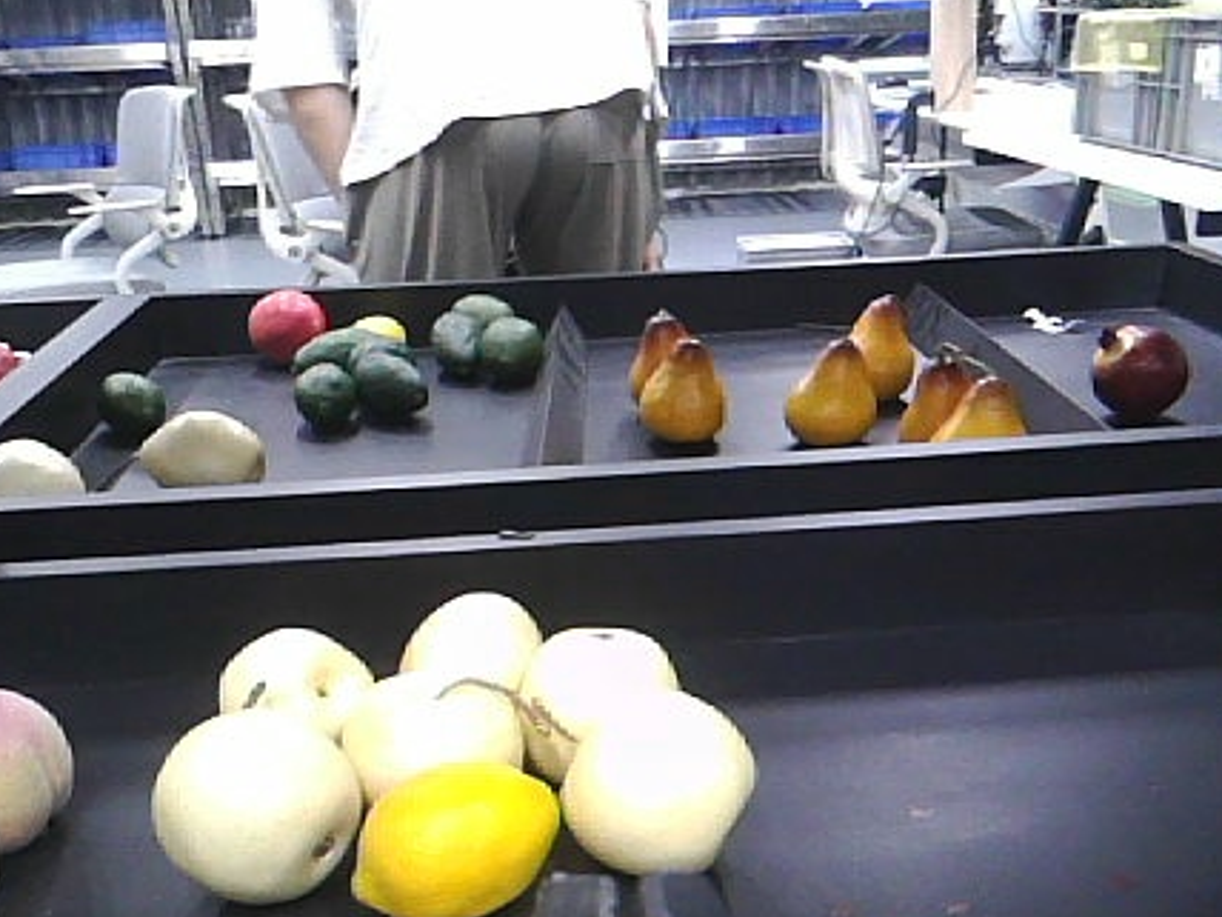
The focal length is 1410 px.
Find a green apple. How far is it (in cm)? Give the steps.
Location: (258, 798)
Edge pixels: (186, 733), (327, 874)
Span in the image = √((327 - 186)² + (874 - 733)²) = 199 px
Real span ≈ 8.6 cm
Depth = focal length × real span / span in the image = 1410 × 8.6 / 199 = 60.9 cm
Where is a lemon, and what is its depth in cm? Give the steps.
Location: (461, 835)
Edge pixels: (358, 844), (552, 844)
Span in the image = 552 - 358 = 194 px
Real span ≈ 8.1 cm
Depth = focal length × real span / span in the image = 1410 × 8.1 / 194 = 58.9 cm
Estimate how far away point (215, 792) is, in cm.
58.8
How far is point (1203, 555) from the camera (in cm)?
85.8
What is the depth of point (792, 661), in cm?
83.0
